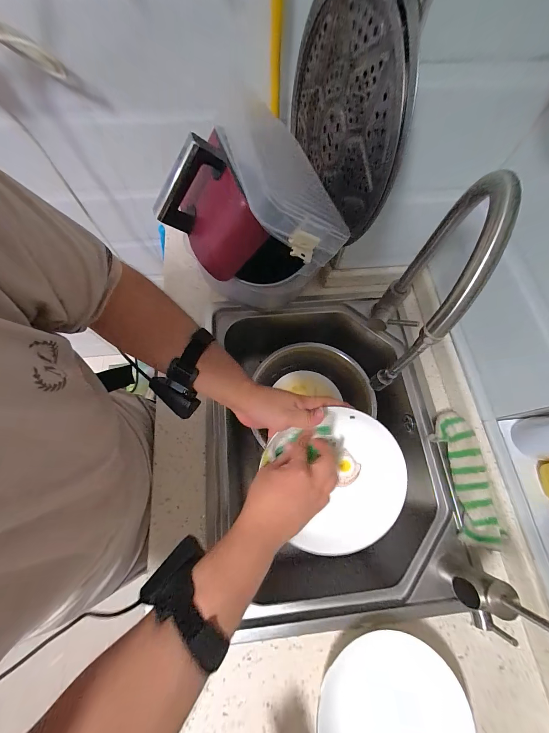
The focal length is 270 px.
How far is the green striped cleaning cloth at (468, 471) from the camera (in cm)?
48.1
